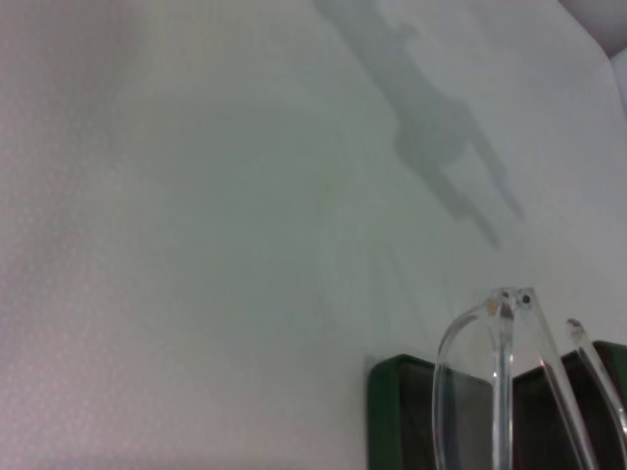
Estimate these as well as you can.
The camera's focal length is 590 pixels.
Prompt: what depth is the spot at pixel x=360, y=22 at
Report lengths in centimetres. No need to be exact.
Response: 35 centimetres

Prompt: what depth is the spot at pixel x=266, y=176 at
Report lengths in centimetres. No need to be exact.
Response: 24 centimetres

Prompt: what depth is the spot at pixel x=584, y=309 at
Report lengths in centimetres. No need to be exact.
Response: 38 centimetres

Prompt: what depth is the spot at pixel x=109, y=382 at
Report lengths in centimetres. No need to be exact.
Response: 17 centimetres

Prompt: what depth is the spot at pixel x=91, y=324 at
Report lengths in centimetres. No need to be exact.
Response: 17 centimetres

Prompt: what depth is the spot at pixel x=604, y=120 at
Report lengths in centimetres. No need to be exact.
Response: 57 centimetres

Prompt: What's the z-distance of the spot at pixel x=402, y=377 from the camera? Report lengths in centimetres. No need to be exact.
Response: 22 centimetres

